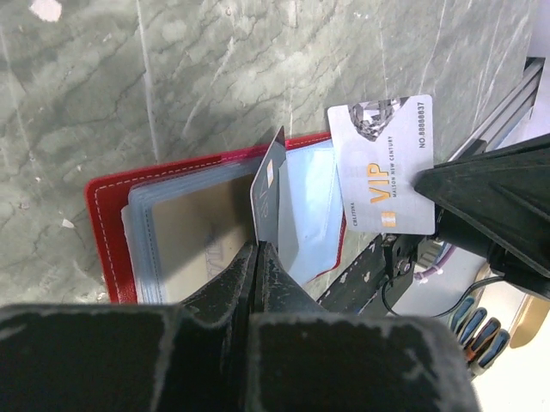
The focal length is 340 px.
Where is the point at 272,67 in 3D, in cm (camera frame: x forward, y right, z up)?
(15.9, -0.1, 6.7)

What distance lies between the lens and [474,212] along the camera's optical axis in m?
0.177

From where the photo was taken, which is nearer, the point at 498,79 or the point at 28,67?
the point at 28,67

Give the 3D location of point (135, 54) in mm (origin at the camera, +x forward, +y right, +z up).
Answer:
(117, -49, 54)

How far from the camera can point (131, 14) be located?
0.112m

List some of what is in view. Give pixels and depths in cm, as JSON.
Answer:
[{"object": "silver card", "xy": [384, 163], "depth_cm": 19.1}, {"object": "table", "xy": [215, 69], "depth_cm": 13.9}, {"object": "card holder", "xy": [101, 206], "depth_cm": 12.4}]

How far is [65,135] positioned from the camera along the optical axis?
0.363ft

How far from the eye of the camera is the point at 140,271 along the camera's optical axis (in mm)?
136

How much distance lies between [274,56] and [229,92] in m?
0.030

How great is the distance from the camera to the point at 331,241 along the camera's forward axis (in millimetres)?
231

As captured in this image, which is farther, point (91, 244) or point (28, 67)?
point (91, 244)

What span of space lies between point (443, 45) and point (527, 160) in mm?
155

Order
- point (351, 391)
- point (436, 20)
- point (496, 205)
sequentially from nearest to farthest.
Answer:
point (351, 391) → point (496, 205) → point (436, 20)

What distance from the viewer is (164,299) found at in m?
0.146

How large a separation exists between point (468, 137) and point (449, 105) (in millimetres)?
85

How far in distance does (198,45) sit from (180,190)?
5.7 cm

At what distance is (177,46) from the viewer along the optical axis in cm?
12.6

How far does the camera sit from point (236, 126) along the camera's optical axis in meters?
0.156
